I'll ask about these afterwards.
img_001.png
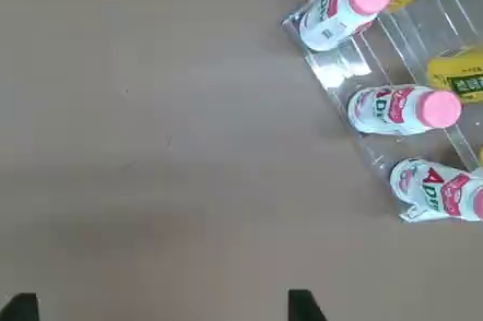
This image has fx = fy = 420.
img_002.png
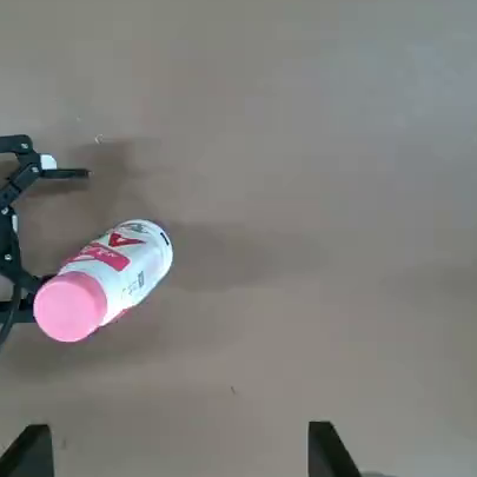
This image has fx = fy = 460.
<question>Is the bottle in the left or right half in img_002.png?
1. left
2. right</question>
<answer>1</answer>
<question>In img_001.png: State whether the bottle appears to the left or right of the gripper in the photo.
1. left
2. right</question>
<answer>2</answer>
